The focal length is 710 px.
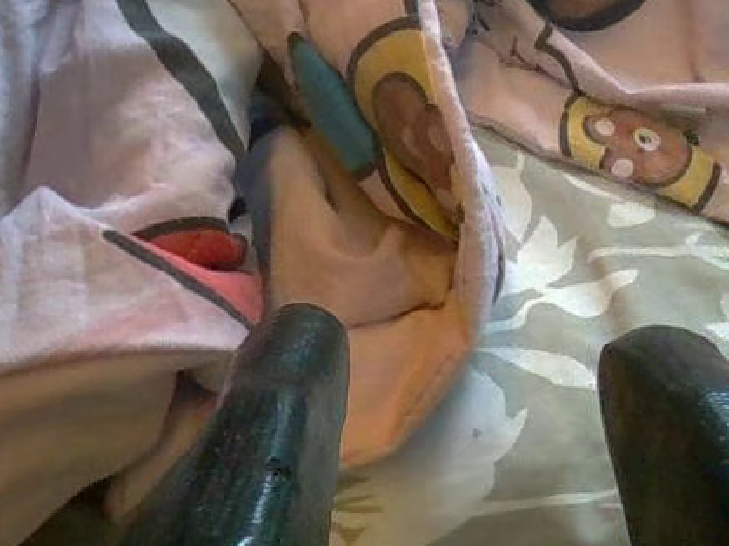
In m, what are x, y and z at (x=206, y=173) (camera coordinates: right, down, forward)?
(-0.048, -0.030, 0.218)

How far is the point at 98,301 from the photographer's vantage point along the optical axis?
0.178 meters

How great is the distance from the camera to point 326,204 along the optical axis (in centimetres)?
24.7

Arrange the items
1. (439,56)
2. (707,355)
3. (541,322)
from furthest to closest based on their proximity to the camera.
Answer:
1. (541,322)
2. (439,56)
3. (707,355)

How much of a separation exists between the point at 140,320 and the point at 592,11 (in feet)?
0.883

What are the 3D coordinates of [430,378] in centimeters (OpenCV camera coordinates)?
(2.0, 3.2, 21.2)

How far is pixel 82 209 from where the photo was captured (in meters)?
0.203

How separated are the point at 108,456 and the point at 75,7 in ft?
0.492

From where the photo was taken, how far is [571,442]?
0.228 meters

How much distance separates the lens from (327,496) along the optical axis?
0.088 metres

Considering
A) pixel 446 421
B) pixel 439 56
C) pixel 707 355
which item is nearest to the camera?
pixel 707 355

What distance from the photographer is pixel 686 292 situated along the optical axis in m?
0.264

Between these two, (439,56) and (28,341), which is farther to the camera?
(439,56)

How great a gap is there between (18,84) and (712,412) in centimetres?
22.3

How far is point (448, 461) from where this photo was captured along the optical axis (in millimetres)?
223

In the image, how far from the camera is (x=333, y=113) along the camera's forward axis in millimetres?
240

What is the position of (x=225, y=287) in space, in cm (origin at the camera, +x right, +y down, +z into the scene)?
(-3.9, 0.5, 20.1)

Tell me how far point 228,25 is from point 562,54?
16.1 centimetres

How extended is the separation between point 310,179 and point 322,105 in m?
0.027

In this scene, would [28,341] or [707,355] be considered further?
[28,341]

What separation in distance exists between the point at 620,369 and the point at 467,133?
11.6 cm

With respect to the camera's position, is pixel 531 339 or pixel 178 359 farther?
pixel 531 339

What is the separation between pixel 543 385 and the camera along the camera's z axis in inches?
9.38
